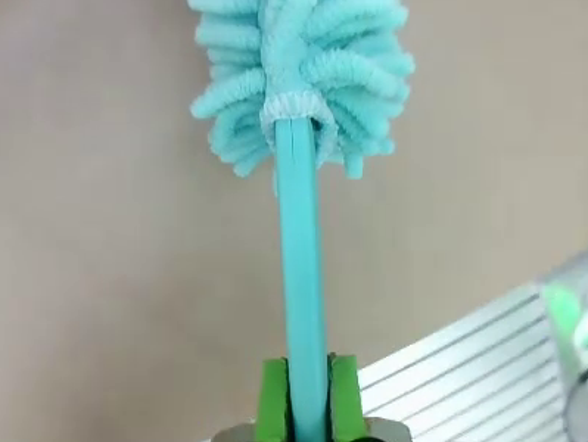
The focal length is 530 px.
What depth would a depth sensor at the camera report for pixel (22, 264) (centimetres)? about 32.2 cm
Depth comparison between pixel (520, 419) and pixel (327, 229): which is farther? pixel (520, 419)
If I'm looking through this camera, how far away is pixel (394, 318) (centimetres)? about 37.6 cm
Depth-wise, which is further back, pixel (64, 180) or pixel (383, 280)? pixel (383, 280)
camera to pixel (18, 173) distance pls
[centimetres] about 31.2 cm
